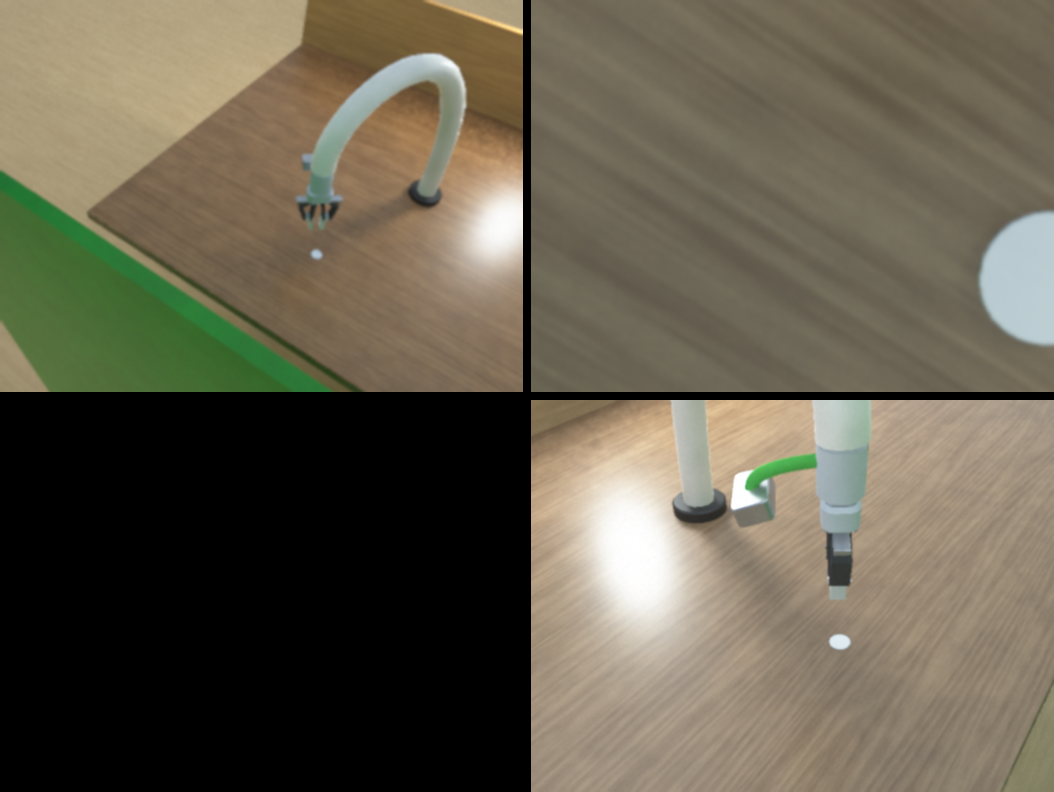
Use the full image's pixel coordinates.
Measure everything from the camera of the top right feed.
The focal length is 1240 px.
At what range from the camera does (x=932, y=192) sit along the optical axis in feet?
0.723

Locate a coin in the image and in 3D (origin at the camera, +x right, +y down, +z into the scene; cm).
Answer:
[1050,277], at (4.6, 1.5, 22.1)

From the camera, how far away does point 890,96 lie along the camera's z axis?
0.215 metres

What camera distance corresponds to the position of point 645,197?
0.738 feet

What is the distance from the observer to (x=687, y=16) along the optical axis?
0.701 ft

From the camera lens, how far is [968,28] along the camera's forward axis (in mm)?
210
